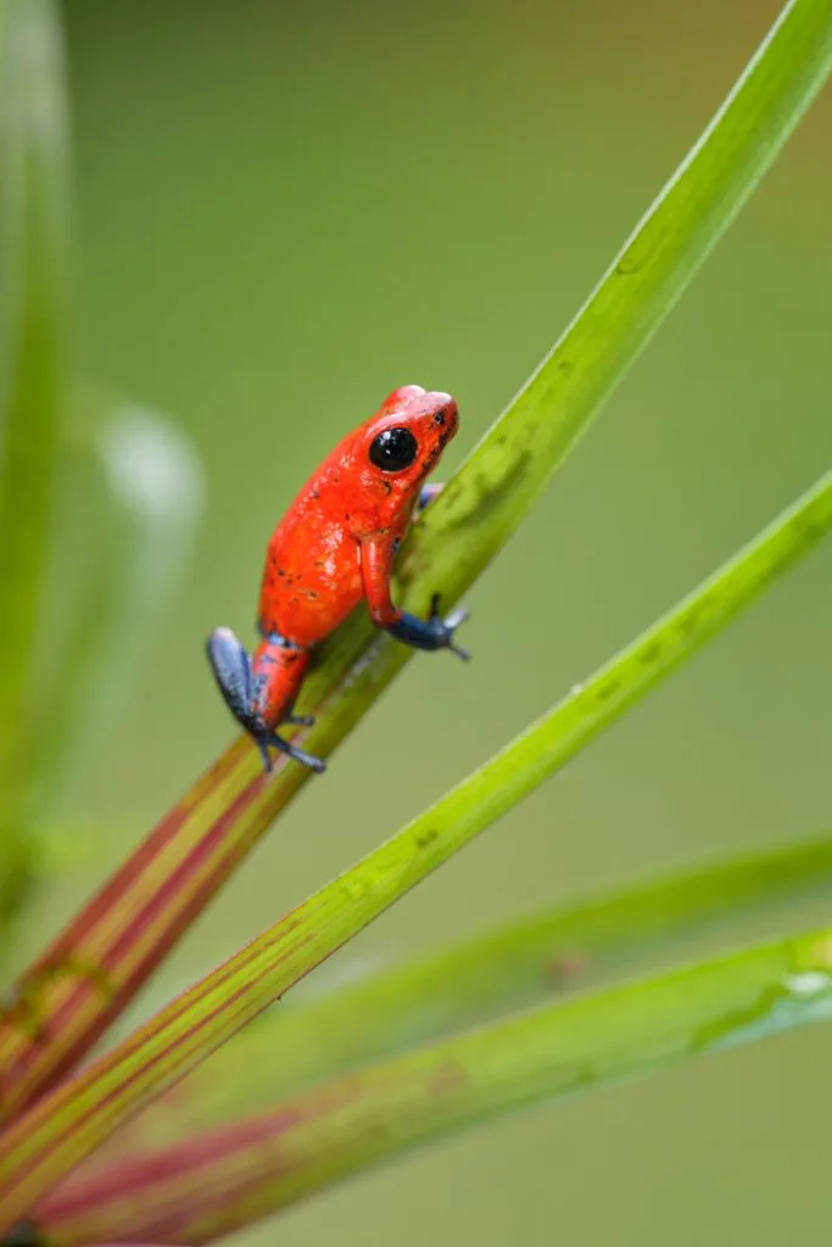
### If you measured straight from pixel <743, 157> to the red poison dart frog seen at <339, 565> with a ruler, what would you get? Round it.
about 4 cm

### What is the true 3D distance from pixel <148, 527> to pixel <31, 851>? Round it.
about 3 cm

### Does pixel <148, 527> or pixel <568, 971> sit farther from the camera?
pixel <148, 527>

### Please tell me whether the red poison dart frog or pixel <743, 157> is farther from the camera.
the red poison dart frog

